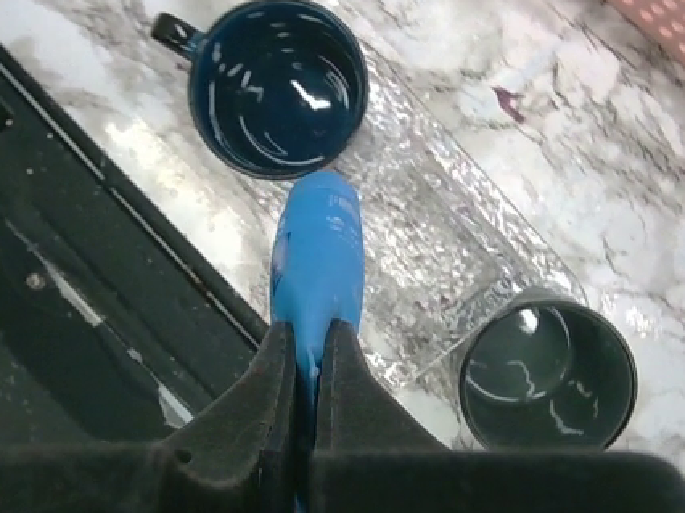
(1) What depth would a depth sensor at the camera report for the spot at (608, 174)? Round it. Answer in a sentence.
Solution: It's roughly 0.39 meters from the lens.
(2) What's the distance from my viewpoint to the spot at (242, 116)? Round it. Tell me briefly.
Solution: 0.38 meters, roughly.
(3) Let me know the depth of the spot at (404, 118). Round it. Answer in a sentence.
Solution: Its depth is about 0.39 meters.
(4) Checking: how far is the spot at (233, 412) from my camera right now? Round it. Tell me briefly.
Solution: Around 0.09 meters.
